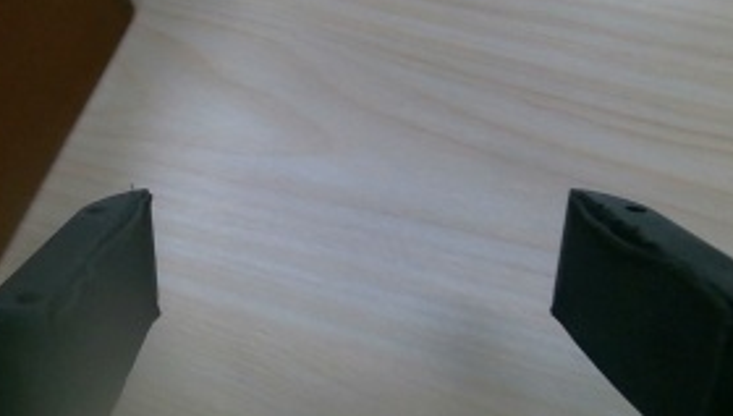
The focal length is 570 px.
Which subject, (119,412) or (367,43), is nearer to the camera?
(119,412)

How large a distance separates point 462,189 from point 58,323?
0.111 metres

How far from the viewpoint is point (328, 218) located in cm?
15.1

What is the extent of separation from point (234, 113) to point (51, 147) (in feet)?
0.174

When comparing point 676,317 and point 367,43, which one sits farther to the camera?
point 367,43

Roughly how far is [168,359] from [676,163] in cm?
14.0

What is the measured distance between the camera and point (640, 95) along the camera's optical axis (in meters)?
0.164

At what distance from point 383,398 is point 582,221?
2.75 inches

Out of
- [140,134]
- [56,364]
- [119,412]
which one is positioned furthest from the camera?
[140,134]

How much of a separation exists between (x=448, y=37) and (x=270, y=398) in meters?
0.112

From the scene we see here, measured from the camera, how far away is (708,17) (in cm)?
17.3

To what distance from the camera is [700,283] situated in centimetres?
7.0

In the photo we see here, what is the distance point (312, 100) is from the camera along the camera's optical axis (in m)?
0.163

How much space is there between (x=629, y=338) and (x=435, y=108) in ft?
0.308

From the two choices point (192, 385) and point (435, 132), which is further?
point (435, 132)

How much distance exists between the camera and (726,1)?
17.5cm

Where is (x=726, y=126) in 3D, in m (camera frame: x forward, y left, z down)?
(0.161, -0.095, -0.022)

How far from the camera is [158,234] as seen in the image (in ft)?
0.489

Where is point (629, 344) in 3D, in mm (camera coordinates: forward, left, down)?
(82, -35, 18)

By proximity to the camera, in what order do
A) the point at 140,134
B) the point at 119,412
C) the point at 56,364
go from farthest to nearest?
the point at 140,134 > the point at 119,412 > the point at 56,364

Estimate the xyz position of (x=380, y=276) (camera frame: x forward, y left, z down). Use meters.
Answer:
(0.147, -0.003, 0.017)

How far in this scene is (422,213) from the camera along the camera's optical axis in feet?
0.500

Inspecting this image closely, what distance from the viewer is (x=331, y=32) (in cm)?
17.0
